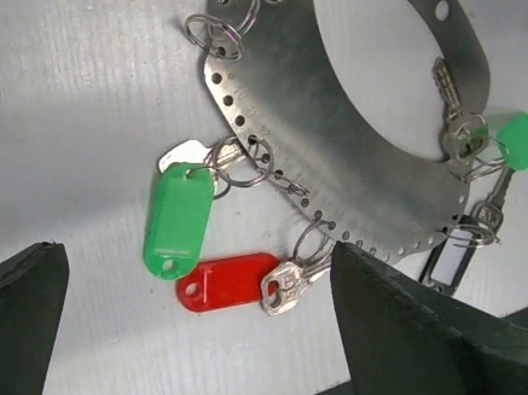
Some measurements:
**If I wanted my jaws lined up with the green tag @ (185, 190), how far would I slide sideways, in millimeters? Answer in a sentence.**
The arm's lateral step to align the jaws with the green tag @ (185, 190) is 5 mm to the left.

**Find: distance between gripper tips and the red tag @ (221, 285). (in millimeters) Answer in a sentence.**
The distance separating the red tag @ (221, 285) from the fingertips is 77 mm.

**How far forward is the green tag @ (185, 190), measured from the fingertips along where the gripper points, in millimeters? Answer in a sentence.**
Ignoring sideways offset, the green tag @ (185, 190) is ahead of the fingertips along the gripper's axis by 48 mm.

